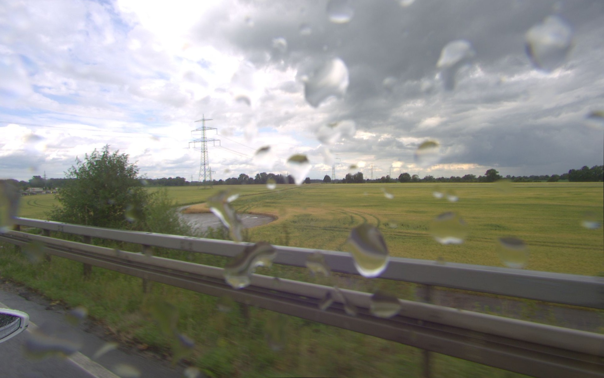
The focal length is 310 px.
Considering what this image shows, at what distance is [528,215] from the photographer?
149 feet

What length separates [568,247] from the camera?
2430 cm

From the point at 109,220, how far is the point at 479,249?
23989 mm

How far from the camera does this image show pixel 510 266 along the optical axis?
18927mm

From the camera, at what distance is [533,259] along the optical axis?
20.5 m

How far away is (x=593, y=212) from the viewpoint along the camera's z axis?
4725 cm

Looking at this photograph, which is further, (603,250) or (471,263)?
(603,250)

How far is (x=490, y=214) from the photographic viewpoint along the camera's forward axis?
1811 inches

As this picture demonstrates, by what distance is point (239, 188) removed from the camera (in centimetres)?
633

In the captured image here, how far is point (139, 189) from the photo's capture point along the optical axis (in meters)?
10.2

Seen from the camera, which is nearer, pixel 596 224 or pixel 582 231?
pixel 582 231

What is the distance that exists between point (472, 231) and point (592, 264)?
13.1m

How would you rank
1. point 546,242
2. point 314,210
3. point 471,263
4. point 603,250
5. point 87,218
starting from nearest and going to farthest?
point 87,218 < point 471,263 < point 603,250 < point 546,242 < point 314,210

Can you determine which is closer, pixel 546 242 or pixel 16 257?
pixel 16 257

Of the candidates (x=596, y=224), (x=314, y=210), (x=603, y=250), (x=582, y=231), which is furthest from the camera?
(x=314, y=210)

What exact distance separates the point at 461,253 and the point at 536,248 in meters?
6.72

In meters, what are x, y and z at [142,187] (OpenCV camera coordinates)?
(-5.73, -0.25, 11.07)

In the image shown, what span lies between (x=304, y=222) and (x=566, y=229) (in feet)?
97.9

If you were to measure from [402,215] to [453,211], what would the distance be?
39.8 ft

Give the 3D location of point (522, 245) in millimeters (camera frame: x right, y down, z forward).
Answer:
(17985, 3951, 25232)

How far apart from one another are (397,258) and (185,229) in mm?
17168

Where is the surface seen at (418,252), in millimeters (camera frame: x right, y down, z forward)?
(8624, 4133, 22976)

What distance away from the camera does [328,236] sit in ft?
96.6
